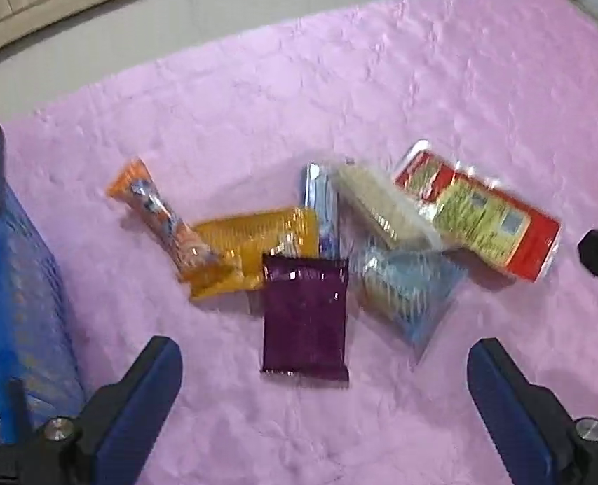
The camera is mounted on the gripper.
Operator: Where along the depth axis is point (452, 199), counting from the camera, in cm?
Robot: 30.3 cm
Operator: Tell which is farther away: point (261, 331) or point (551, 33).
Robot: point (551, 33)
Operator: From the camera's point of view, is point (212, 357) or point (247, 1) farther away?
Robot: point (247, 1)
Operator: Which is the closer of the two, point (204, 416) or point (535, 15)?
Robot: point (204, 416)
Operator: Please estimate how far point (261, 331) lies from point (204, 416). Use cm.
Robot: 6.5 cm
